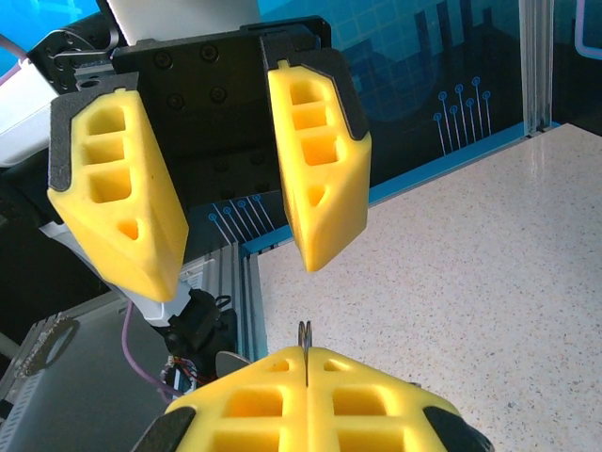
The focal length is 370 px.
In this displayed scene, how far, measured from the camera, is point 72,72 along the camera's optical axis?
224 mm

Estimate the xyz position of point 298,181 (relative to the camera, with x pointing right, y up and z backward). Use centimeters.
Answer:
(-0.1, 1.3, -9.7)

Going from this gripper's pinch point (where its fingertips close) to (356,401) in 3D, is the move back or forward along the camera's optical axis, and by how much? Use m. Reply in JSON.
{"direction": "back", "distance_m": 0.021}

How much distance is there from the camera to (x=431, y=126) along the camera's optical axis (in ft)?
2.621

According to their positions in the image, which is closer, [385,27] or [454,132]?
[385,27]

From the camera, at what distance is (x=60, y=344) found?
2.707 feet

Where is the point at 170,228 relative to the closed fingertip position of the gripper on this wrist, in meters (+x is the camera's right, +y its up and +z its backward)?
(-0.042, 0.035, -0.021)

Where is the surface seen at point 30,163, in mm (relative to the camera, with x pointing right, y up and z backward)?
(-272, 67, -365)

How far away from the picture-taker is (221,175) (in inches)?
6.29

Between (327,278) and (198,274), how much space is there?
32.4 centimetres

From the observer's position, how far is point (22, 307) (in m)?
0.910

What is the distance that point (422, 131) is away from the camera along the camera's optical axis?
801 mm

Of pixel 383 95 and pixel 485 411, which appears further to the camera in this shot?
pixel 383 95

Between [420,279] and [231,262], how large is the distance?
16.41 inches

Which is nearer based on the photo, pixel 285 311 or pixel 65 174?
pixel 65 174

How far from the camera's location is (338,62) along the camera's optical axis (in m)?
0.121

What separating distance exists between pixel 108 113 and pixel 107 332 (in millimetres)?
821

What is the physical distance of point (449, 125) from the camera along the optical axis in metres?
0.804

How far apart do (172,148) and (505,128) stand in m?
0.875

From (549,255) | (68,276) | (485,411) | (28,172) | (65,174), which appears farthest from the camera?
(68,276)

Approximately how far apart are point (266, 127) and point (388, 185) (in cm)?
71.6

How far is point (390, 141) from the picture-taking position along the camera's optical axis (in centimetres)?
79.9

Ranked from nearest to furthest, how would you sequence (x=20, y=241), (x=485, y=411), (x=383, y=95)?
(x=485, y=411) < (x=383, y=95) < (x=20, y=241)

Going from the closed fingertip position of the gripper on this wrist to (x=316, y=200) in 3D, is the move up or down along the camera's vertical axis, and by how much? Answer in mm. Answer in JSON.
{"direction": "up", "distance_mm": 42}

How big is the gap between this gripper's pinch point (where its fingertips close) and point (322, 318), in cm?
52.3

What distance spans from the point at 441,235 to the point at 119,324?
0.694 metres

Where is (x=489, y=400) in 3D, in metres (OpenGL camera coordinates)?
(0.215, -0.196, -0.419)
